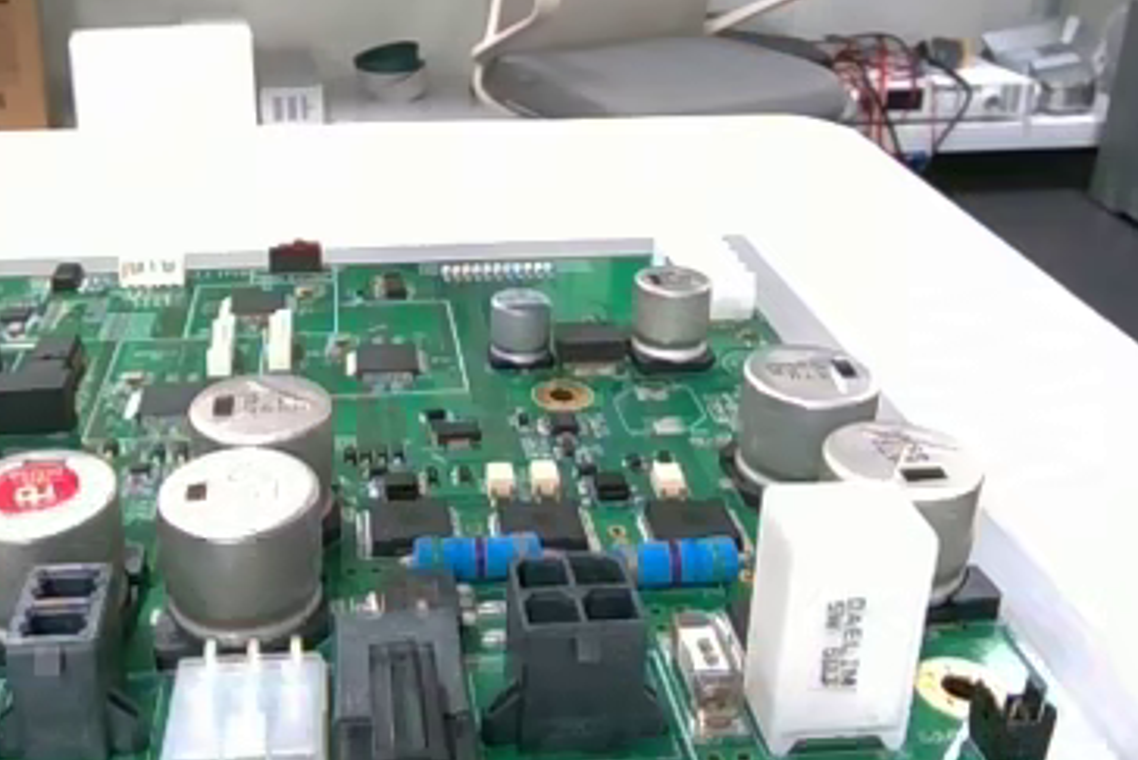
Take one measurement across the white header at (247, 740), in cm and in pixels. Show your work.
Real span ≈ 1.5 cm
Opposite edges: (163, 743), (325, 738)
Apparent span = √((325 − 163)² + (743 − 738)²) = 162 px
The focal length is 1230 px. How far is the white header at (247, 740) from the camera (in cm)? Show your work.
Distance from the camera = focal length × real span / apparent span = 1230 × 1.5 / 162 = 11.4 cm
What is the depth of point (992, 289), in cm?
60.6
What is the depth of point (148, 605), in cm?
14.5
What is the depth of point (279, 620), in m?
0.135
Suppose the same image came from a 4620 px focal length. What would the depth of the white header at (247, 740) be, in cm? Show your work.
Distance from the camera = focal length × real span / apparent span = 4620 × 1.5 / 162 = 42.8 cm
